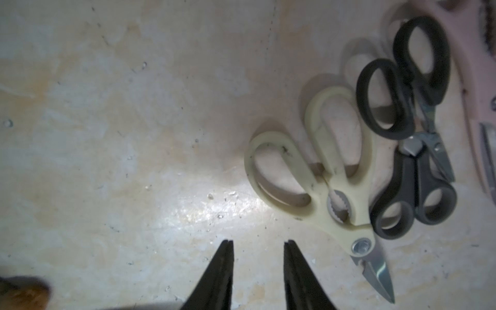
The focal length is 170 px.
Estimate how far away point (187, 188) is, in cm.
12.2
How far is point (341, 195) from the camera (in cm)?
12.9
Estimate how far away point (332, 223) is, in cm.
13.1
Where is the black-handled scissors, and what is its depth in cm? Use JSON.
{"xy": [414, 182], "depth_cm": 12.6}
